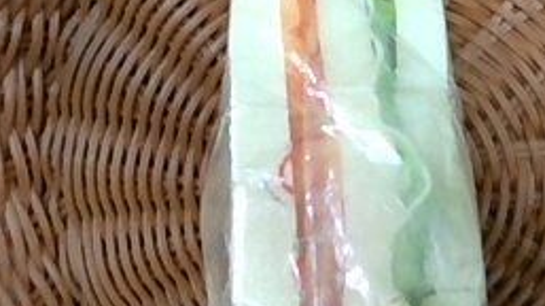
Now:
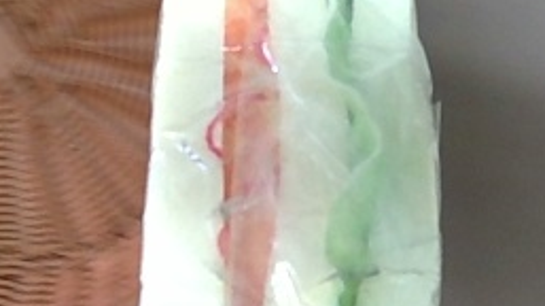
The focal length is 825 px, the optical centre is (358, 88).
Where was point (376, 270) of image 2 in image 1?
moved
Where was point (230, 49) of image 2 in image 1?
moved
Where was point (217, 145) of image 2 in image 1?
moved
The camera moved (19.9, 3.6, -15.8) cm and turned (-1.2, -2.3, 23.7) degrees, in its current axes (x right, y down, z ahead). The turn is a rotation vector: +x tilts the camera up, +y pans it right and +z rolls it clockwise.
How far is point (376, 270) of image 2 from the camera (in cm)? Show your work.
Match in image 1: it moved, so can't triangulate
Estimated depth ~ 13.2 cm
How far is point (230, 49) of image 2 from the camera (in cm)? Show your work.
Match in image 1: it moved, so can't triangulate
Estimated depth ~ 15.5 cm
